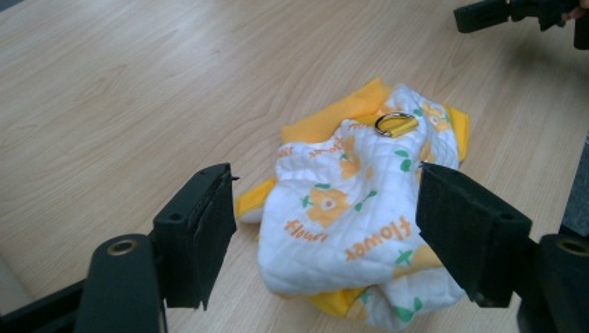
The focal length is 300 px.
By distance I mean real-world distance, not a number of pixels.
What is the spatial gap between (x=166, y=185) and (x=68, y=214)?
74 mm

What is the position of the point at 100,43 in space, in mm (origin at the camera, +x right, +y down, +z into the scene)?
(-210, -133, 325)

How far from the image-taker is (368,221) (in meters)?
0.142

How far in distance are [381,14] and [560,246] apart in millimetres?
358

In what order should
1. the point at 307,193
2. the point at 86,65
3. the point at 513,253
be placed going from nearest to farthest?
the point at 513,253
the point at 307,193
the point at 86,65

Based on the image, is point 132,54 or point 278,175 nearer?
point 278,175

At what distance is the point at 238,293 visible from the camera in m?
0.201

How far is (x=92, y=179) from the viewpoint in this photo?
242mm

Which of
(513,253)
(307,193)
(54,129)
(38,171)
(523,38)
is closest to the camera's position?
(513,253)

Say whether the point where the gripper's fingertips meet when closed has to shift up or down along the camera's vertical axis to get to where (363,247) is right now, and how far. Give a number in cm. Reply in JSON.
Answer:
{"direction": "down", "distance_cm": 3.1}

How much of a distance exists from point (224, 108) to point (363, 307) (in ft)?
0.668

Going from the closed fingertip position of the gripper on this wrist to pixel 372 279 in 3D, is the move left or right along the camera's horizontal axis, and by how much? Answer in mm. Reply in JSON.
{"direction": "right", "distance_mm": 26}

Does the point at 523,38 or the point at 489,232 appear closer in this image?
the point at 489,232

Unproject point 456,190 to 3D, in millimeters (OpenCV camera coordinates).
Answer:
(44, 7, 81)

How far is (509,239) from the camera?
66 mm

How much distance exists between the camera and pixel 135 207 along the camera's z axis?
0.757 feet

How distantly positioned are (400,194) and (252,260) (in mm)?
117

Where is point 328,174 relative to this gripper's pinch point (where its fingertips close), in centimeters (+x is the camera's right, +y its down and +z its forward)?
(1.2, -0.1, 8.4)

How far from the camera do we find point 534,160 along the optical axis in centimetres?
25.6

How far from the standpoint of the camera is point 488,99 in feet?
0.951

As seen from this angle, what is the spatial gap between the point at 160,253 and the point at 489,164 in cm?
27.1

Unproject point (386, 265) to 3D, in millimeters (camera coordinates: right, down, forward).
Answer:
(41, 44, 132)

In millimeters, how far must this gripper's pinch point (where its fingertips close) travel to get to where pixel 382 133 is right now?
78

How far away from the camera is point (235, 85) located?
296 millimetres

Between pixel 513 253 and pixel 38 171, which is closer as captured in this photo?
pixel 513 253

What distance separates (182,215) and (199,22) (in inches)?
13.28

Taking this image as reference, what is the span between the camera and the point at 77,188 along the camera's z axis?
0.238m
